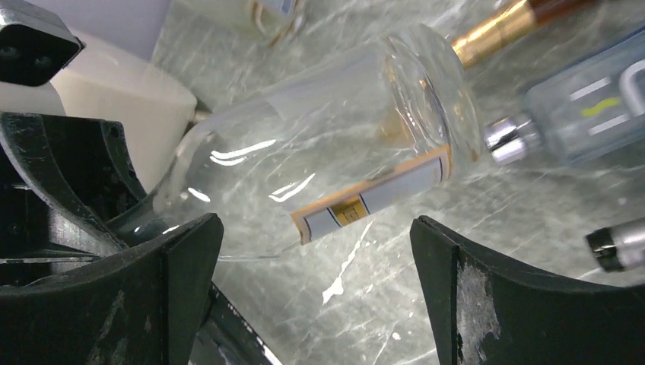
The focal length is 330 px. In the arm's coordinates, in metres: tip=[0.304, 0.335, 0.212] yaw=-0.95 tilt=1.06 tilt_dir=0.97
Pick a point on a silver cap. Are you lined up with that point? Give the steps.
Silver cap: at (506, 144)
Spot straight below the gripper: (431, 215)
Gap right in the image ~ 0.071 m
Gap up in the image ~ 0.053 m
Image right, in the arm's axes = (cos(yaw), sin(yaw)) = (cos(-0.95), sin(-0.95)) = (0.582, -0.813)
Image up, in the arm's axes = (-sin(yaw), cos(yaw)) = (0.813, 0.582)
Move = gap right * image right + gap up * image up = 0.071 * (0.582, -0.813) + 0.053 * (0.813, 0.582) = (0.084, -0.027) m
New position = tip + move = (0.304, 0.335) + (0.084, -0.027) = (0.388, 0.308) m
Length of the move = sqrt(0.084**2 + (-0.027)**2) = 0.088 m
Lined up (within 0.02 m)? 0.088 >= 0.02, so no
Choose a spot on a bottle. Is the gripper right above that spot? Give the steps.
Bottle: at (581, 119)
Spot straight below the gripper: (431, 215)
Gap right in the image ~ 0.114 m
Gap up in the image ~ 0.061 m
Image right, in the arm's axes = (cos(yaw), sin(yaw)) = (cos(-0.95), sin(-0.95)) = (0.582, -0.813)
Image up, in the arm's axes = (-sin(yaw), cos(yaw)) = (0.813, 0.582)
Move = gap right * image right + gap up * image up = 0.114 * (0.582, -0.813) + 0.061 * (0.813, 0.582) = (0.116, -0.057) m
New position = tip + move = (0.304, 0.335) + (0.116, -0.057) = (0.420, 0.278) m
Length of the move = sqrt(0.116**2 + (-0.057)**2) = 0.129 m
Lined up (within 0.02 m)? 0.129 >= 0.02, so no
